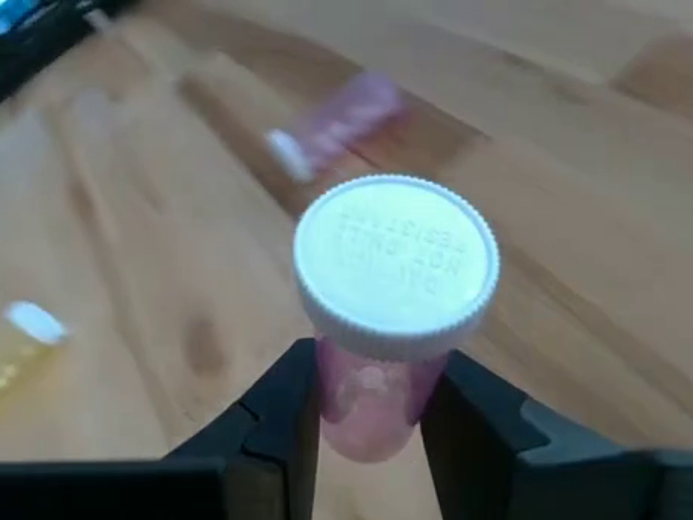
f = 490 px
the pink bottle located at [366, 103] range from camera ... 24.9 cm.
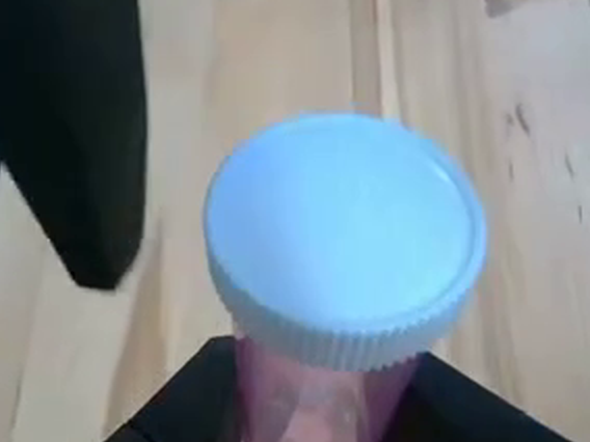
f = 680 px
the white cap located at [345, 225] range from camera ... 6.3 cm.
